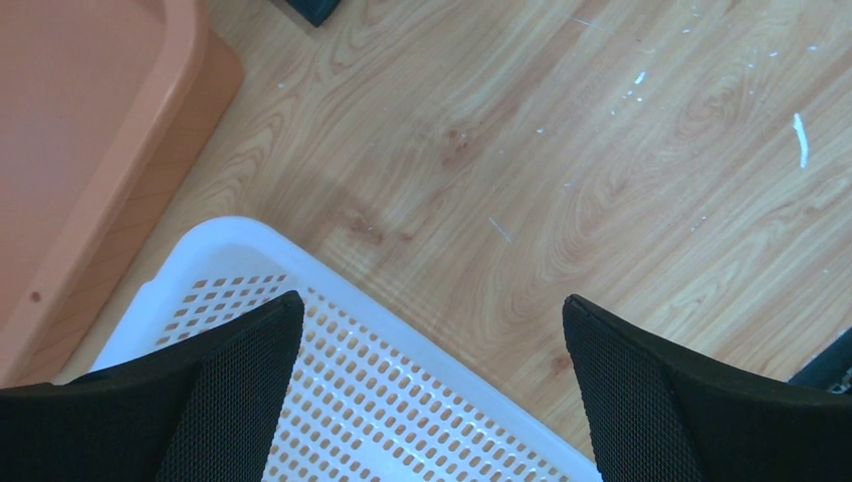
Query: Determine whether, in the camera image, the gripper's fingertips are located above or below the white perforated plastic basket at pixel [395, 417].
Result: Above
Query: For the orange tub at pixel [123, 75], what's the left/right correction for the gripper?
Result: 0.232m to the left
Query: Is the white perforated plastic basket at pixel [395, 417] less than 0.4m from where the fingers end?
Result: Yes
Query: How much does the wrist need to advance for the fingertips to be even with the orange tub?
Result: Roughly 0.212m
